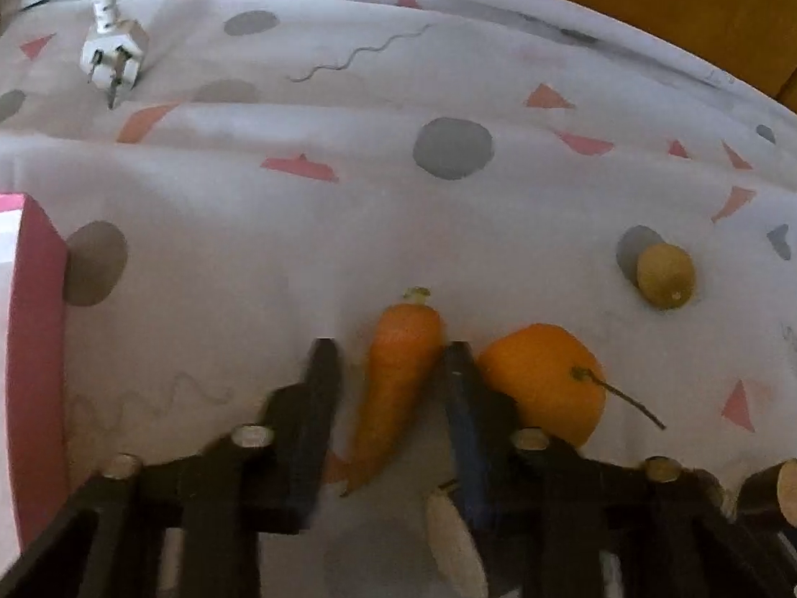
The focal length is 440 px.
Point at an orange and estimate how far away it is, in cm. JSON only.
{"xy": [544, 393], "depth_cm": 10.2}
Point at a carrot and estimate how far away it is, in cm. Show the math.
Position in the image: (395, 376)
Edges: (363, 381), (419, 405)
Size in the image = √((419 - 363)² + (405 - 381)²) = 61 px
Actual size ≈ 1.6 cm
Distance from the camera = focal length × actual size / size in the image = 440 × 1.6 / 61 = 11.5 cm
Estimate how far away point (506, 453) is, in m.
0.069
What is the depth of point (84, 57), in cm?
15.6
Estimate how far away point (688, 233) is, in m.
0.182
